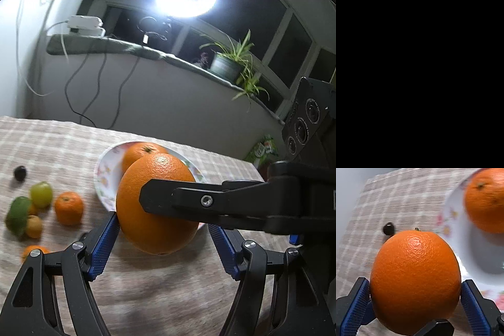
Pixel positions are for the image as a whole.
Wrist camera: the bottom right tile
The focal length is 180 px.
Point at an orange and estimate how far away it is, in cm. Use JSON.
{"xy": [415, 279], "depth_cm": 9.8}
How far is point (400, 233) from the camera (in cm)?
11.9
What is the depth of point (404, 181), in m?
0.371
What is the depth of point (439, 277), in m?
0.101
